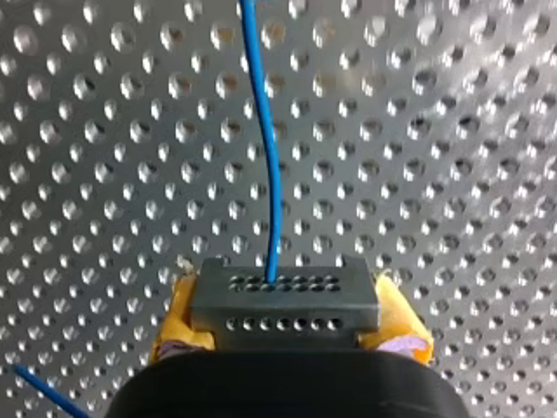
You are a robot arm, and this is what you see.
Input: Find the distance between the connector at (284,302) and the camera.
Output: Depth: 11.4 cm.
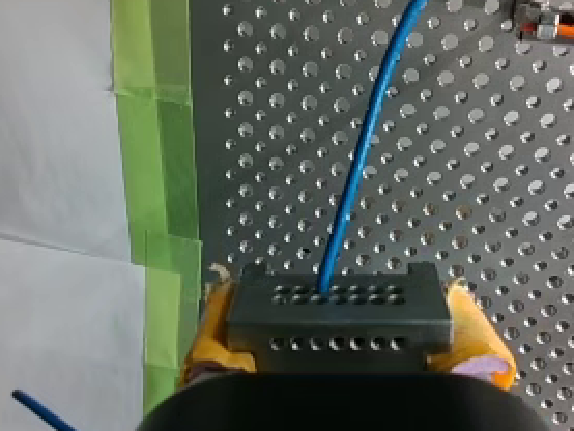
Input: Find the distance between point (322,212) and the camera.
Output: Depth: 40.4 cm.
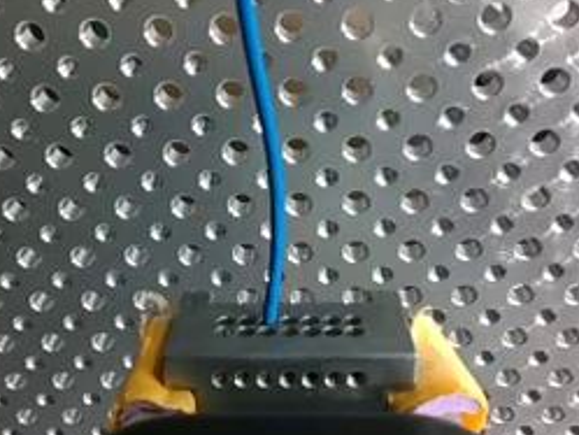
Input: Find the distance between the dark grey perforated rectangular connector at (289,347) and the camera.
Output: Depth: 11.4 cm.
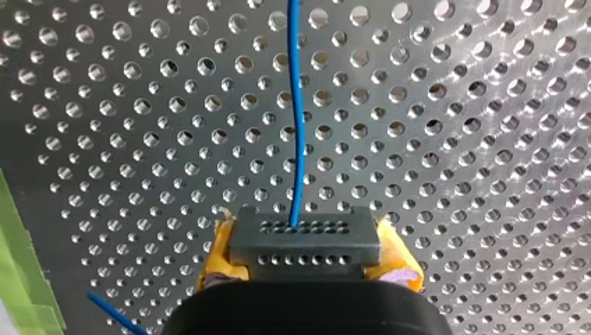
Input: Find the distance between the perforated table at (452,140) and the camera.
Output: Depth: 23.8 cm.
